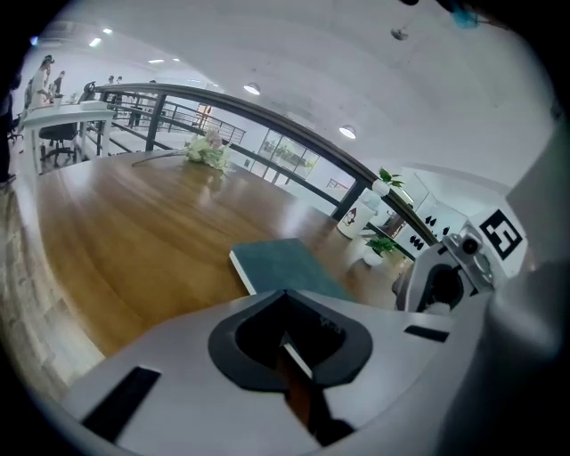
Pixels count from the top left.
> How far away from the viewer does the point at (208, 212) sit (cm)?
20.5cm
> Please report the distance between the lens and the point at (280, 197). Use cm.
45.0cm
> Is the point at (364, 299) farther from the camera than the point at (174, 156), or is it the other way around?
the point at (174, 156)
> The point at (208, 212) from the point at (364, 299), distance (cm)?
31.9cm
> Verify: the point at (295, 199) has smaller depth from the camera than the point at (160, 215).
no
